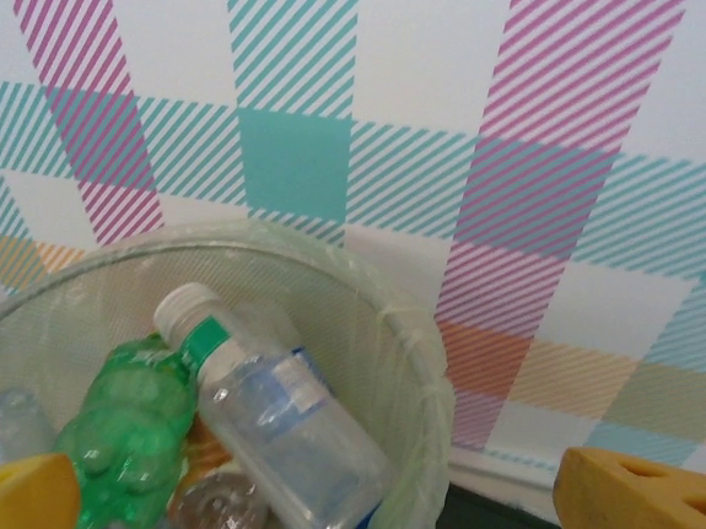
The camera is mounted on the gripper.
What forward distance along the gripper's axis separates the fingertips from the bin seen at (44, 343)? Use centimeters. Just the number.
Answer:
19.1
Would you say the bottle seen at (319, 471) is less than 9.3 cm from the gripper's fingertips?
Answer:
No.
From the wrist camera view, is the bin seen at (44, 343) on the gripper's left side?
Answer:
Yes.
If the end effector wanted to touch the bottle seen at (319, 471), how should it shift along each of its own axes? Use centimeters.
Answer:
right: 0.4 / down: 10.2 / forward: 9.9
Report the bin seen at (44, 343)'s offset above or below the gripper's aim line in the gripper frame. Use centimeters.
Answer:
down: 8.8
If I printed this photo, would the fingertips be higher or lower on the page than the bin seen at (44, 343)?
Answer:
Lower.
